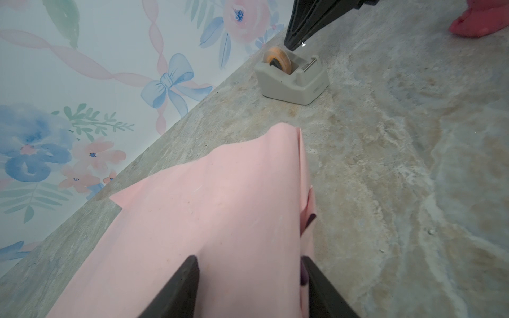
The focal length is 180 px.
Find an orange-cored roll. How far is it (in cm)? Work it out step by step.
Pixel: (284, 59)
Edges: (265, 52), (291, 65)
Size in pixels = sqrt((291 - 265)^2 + (65 - 52)^2) = 29 px
Physical size ≈ 4.7 cm
Distance = focal length * physical size / size in pixels = 180 * 4.7 / 29 = 29.2 cm
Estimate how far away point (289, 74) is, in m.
0.269
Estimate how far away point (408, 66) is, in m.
0.217
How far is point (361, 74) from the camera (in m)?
0.245
